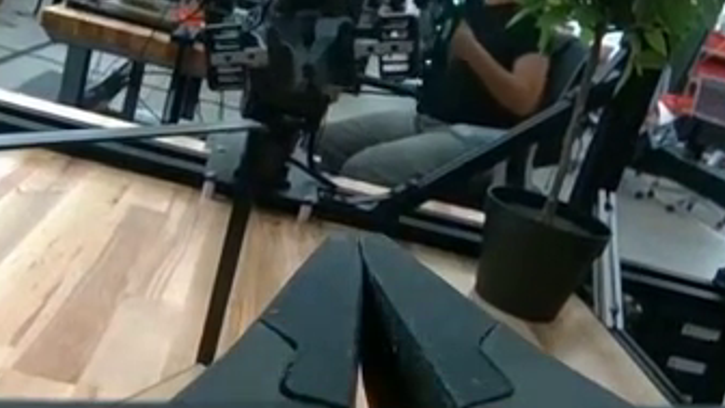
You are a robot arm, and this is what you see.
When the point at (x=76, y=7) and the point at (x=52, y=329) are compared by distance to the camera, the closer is the point at (x=52, y=329).
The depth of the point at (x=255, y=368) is 6.5 cm.
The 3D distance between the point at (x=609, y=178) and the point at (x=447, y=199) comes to 19.7 cm.
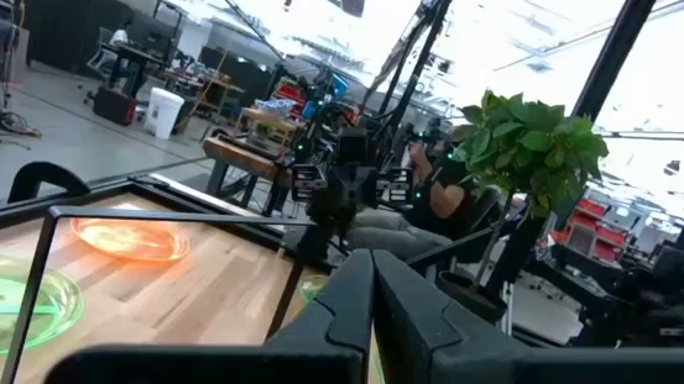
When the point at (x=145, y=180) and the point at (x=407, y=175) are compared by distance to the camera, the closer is the point at (x=407, y=175).
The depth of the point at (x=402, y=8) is 475.3 cm.
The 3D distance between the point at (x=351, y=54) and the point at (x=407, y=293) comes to 514.3 cm.
